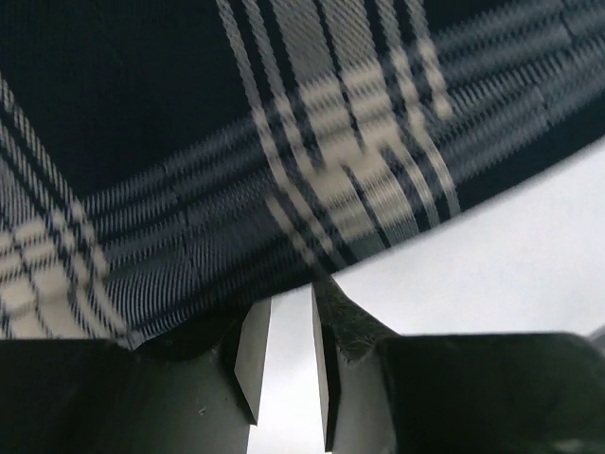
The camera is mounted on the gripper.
Question: What's the depth of the spot at pixel (474, 257) in this frame? I need it in metres. A rough figure will do.
Answer: 0.16 meters.

Question: Checking: how far is the spot at pixel (69, 20) from the spot at pixel (12, 136)? I need it in metres. A rough figure will do.
Answer: 0.04 meters.

Question: Looking at this photo, what's the depth of the spot at pixel (223, 155)? I need it in metres. A rough figure will do.
Answer: 0.11 meters.

Question: depth from camera for the spot at pixel (69, 20)
I need it in metres. A rough figure will do.
Answer: 0.09 meters.

Question: How far away does the spot at pixel (14, 230) sit from the point where this was shot? I need it in metres. A rough figure will do.
Answer: 0.11 meters.

Question: Kindly provide the distance between the spot at pixel (80, 152) and the spot at pixel (474, 257). I need it in metres. A rough figure will do.
Answer: 0.15 meters.

Question: What's the camera's distance to the spot at pixel (134, 221)? I need it in metres. A rough figure will do.
Answer: 0.11 meters.

Question: Compute the depth of the spot at pixel (80, 152) in camera coordinates. I need it in metres. A rough figure will do.
Answer: 0.10 meters.

